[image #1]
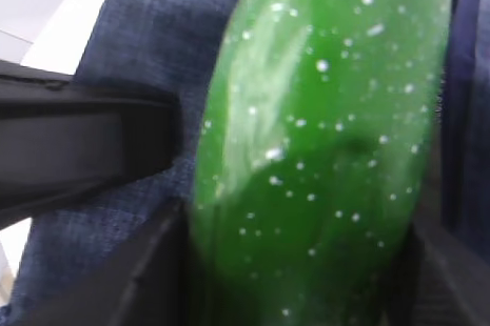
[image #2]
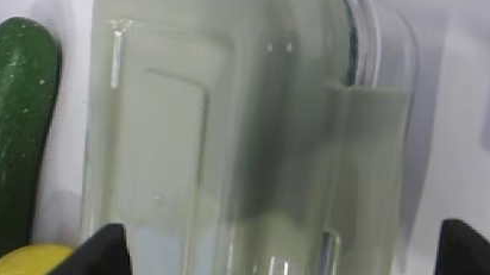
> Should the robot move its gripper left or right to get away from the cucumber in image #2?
right
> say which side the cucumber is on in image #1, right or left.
right
